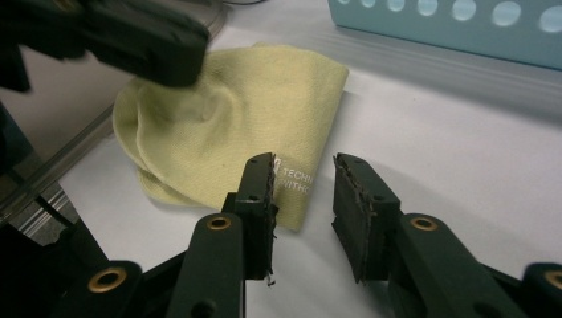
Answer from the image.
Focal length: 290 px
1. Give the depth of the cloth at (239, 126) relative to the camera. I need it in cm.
about 13.3 centimeters
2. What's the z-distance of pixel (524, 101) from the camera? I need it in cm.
about 11.1 centimeters
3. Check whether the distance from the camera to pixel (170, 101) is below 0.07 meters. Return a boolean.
false
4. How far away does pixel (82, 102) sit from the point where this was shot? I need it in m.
about 0.214 meters
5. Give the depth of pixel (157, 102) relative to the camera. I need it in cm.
about 14.4 centimeters
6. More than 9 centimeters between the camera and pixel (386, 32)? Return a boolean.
true
